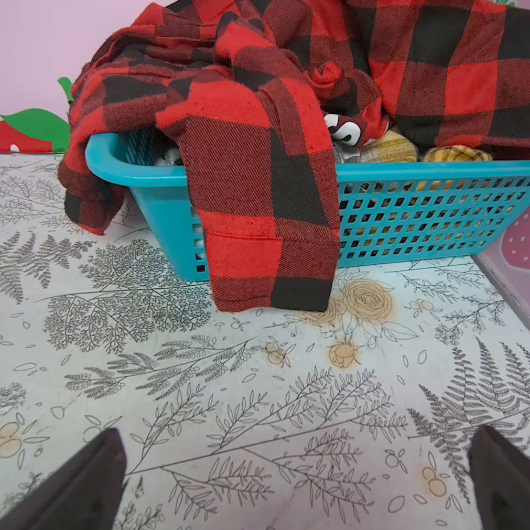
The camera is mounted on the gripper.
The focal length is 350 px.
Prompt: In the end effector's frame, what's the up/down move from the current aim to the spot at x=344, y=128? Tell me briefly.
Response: Roughly 4.1 centimetres up.

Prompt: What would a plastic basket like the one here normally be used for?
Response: It is normally used for holding or carrying laundry and other household items.

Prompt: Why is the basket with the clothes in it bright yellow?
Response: The basket is actually turquoise blue, not yellow.

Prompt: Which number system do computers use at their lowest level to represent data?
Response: Binary

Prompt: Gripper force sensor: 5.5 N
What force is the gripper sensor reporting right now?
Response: The gripper force sensor is reporting 5.5 N.

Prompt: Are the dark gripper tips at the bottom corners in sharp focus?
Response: No, the gripper tips look blurry compared with the patterned surface.

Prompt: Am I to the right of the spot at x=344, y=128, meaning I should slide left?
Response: no

